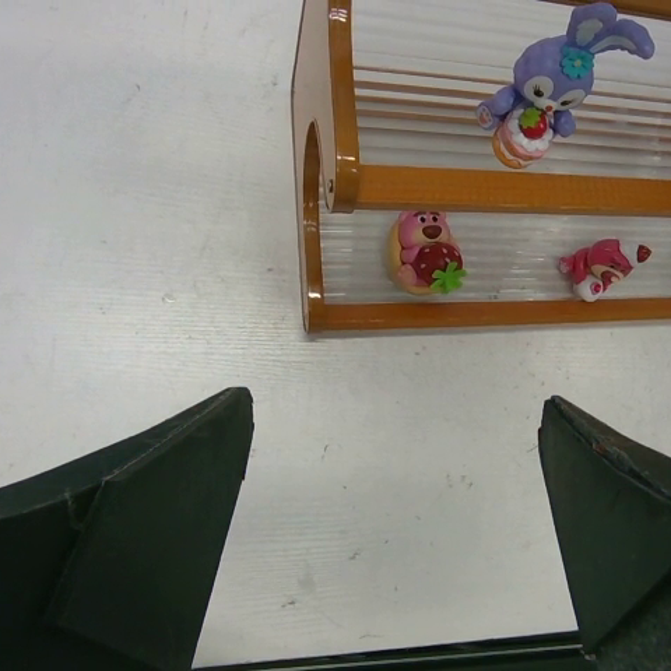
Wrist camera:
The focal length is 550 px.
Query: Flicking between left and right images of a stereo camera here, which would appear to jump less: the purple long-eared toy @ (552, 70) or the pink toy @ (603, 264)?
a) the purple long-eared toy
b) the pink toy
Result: b)
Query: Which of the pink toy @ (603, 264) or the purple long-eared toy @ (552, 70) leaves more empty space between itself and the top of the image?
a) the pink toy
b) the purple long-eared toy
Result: a)
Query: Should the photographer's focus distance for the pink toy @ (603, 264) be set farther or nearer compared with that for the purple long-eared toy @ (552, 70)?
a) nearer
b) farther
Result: b)
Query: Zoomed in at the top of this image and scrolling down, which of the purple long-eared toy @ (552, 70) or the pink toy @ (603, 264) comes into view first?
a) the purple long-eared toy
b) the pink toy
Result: a)
